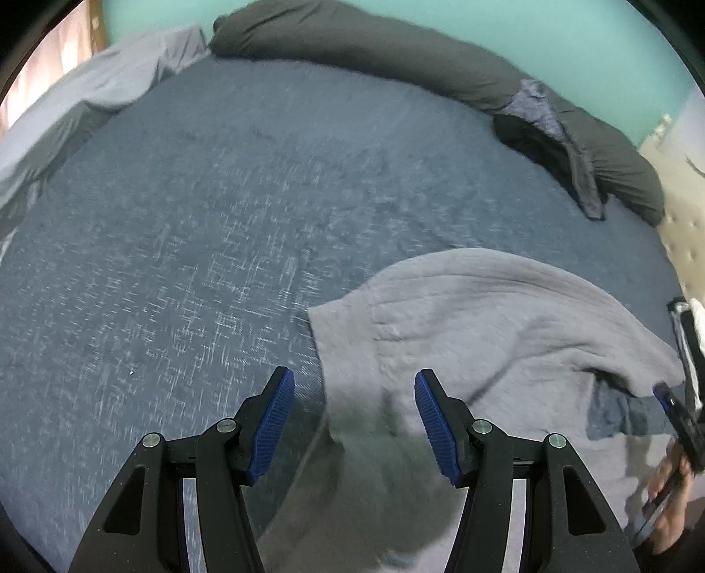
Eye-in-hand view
How far away does the blue bedspread at 198,221 sit from the point where this was shot? No need to be exact. Answer in a sentence.
The camera is 0.24 meters from the blue bedspread at 198,221.

distance from the blue bedspread at 198,221 to point 424,326? No need to be exact. Tell me briefly.
roughly 0.23 meters

Which is further into the scene, point 281,165 or point 217,298? Answer in a sentence.
Point 281,165 is the farther one.

Depth to point 438,135, please. No need to be exact. Tell me briefly.
Depth: 0.42 meters.

From point 207,321, how far is point 560,203? No need to be exact. Answer in a sentence.
That's roughly 0.65 meters.

Between point 454,194 and point 424,326, which is further from where the shot was taken? Answer in a sentence.
The farther one is point 454,194.

